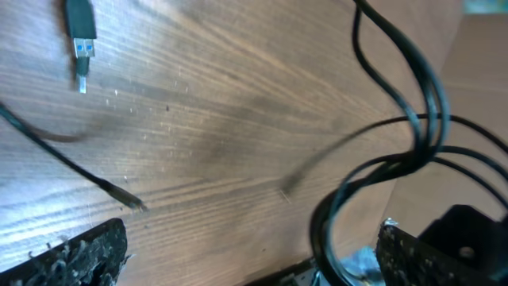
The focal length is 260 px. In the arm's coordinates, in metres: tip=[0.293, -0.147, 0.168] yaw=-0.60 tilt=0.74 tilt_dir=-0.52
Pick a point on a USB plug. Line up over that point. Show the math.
USB plug: pixel (80, 20)
Spot straight below the gripper: (111, 119)
Error right in the picture ≈ -0.008 m
Error up in the picture ≈ 0.076 m
Picture right, in the arm's axes = (cos(yaw), sin(yaw)) = (cos(-0.60), sin(-0.60)) = (0.825, -0.565)
Picture up, in the arm's axes = (-sin(yaw), cos(yaw)) = (0.565, 0.825)
Move = error right × picture right + error up × picture up = -0.008 × (0.825, -0.565) + 0.076 × (0.565, 0.825) = (0.036, 0.067) m
Target = tip + move = (0.293, -0.147) + (0.036, 0.067) = (0.329, -0.080) m
Distance to move = √(0.036² + 0.067²) = 0.076 m
Lined up before moving (within 0.02 m)? 0.076 ≥ 0.02, so no
